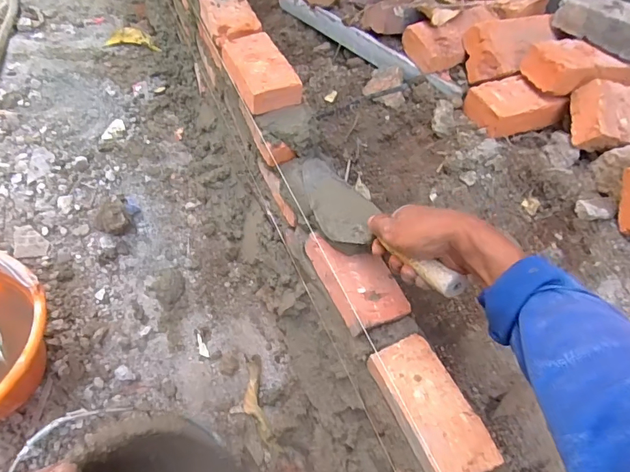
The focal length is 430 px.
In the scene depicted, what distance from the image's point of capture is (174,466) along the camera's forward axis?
19.67 inches

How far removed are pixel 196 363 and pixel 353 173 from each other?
40.0 cm

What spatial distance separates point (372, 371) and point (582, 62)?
475 mm

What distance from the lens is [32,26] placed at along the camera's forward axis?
1.029 meters

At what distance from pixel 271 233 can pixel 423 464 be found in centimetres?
39.0

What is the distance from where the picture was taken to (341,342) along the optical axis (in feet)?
1.984

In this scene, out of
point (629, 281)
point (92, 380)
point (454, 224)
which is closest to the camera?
point (454, 224)

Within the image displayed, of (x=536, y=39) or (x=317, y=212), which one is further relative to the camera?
(x=536, y=39)

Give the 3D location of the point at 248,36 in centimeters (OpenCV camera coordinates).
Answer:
(-11.1, -33.1, 70.9)

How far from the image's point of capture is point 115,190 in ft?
2.626

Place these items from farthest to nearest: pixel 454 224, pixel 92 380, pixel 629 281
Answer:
1. pixel 92 380
2. pixel 629 281
3. pixel 454 224

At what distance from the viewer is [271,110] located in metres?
0.663

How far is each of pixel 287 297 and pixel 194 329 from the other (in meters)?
0.164

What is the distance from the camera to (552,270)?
0.355 m

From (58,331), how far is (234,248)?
316mm

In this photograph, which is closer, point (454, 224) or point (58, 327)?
point (454, 224)

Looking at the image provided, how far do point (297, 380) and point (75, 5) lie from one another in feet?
3.801

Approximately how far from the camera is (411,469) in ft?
1.698

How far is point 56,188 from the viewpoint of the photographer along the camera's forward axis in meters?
0.778

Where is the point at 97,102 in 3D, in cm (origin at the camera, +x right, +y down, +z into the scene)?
(-47.9, -29.5, 91.1)

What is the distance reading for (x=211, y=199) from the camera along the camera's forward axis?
81.4 centimetres

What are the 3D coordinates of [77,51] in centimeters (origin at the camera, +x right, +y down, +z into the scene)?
(-57.3, -44.6, 99.4)
